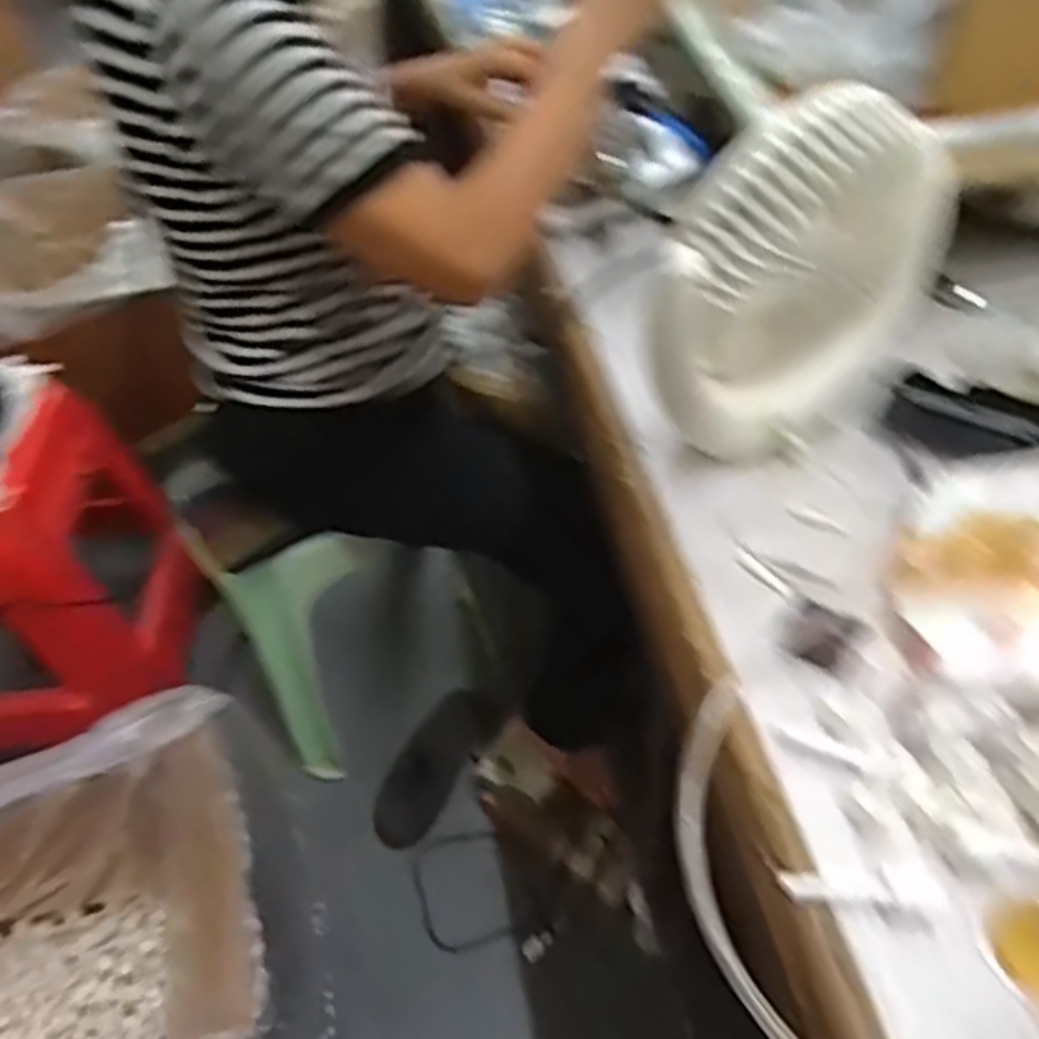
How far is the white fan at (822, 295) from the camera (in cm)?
52.8
